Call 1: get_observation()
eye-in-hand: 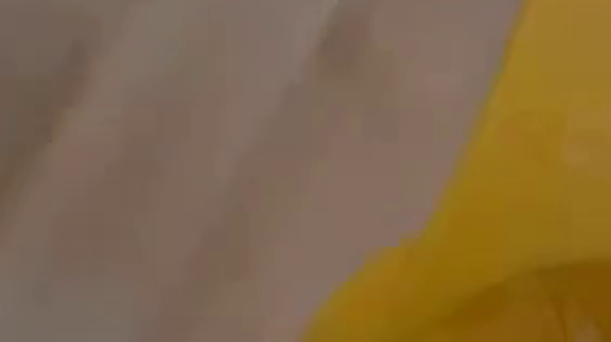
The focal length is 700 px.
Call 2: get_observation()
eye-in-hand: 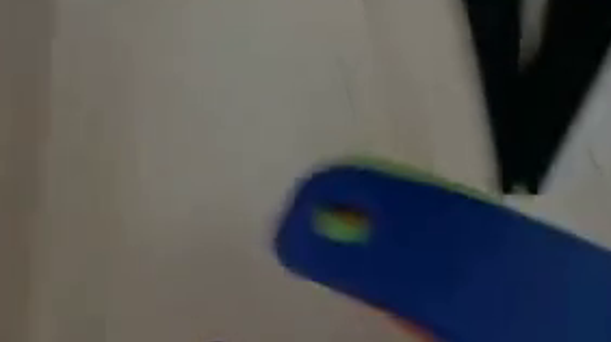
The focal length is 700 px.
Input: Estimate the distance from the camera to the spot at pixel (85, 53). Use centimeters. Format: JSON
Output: {"estimate_cm": 21.0}
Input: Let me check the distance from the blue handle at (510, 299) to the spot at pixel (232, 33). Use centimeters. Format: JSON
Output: {"estimate_cm": 14.8}
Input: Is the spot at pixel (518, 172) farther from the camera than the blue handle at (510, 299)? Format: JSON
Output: {"estimate": true}
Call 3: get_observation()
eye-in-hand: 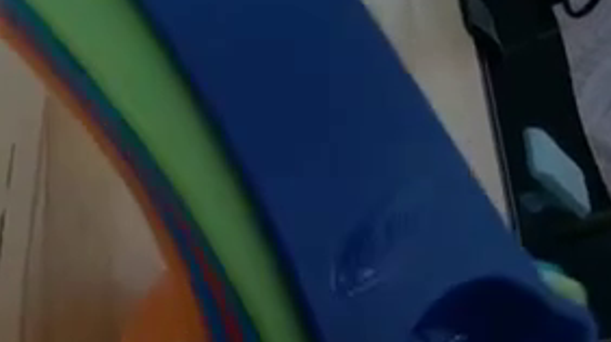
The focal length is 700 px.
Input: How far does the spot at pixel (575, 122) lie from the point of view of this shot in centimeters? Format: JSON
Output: {"estimate_cm": 273.2}
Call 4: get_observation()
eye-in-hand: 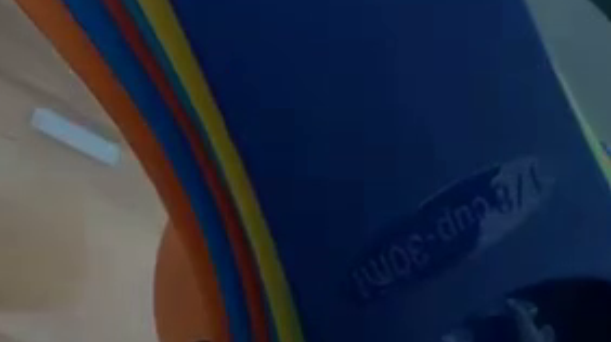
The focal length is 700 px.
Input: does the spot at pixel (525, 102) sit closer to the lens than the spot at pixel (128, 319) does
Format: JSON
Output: {"estimate": true}
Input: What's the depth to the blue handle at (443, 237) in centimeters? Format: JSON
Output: {"estimate_cm": 8.7}
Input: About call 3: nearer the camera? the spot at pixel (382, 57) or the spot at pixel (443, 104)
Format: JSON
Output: {"estimate": "spot at pixel (382, 57)"}
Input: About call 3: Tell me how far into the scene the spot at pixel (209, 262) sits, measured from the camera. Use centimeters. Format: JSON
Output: {"estimate_cm": 8.9}
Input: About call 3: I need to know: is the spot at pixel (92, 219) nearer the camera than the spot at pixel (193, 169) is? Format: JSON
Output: {"estimate": false}
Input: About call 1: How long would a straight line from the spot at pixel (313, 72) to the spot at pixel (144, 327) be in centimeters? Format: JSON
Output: {"estimate_cm": 8.5}
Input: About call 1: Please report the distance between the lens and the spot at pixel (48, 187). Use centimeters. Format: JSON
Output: {"estimate_cm": 17.2}
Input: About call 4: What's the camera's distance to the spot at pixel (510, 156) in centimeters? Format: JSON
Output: {"estimate_cm": 8.9}
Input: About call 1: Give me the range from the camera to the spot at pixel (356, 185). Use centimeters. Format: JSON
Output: {"estimate_cm": 21.1}
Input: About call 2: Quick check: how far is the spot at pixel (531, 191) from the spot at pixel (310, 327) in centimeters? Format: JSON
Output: {"estimate_cm": 6.6}
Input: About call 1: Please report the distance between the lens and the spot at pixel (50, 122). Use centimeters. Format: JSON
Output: {"estimate_cm": 17.1}
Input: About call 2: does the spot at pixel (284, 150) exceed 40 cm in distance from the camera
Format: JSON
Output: {"estimate": false}
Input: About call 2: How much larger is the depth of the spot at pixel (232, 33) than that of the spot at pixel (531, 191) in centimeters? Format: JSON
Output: {"estimate_cm": 8.5}
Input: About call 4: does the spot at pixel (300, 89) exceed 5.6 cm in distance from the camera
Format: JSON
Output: {"estimate": true}
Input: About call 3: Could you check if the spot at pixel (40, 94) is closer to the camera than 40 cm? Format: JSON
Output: {"estimate": true}
